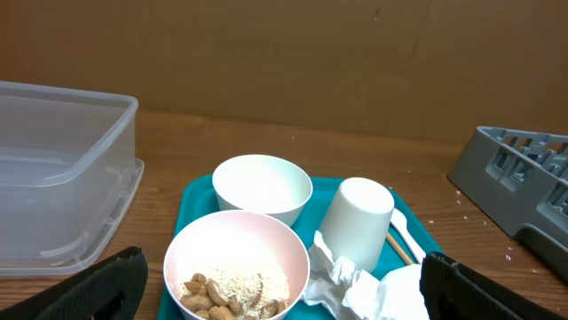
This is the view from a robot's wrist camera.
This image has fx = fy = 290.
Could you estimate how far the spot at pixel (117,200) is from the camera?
approx. 336 mm
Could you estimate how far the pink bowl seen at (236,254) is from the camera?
approx. 282 mm
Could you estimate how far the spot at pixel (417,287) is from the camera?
approx. 233 mm
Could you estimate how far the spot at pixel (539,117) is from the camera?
approx. 693 mm
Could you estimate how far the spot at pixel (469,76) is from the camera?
approx. 616 mm
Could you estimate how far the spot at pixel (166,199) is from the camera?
approx. 362 mm
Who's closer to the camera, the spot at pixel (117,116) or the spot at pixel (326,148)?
the spot at pixel (117,116)
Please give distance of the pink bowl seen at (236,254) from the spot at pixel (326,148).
approx. 326 mm
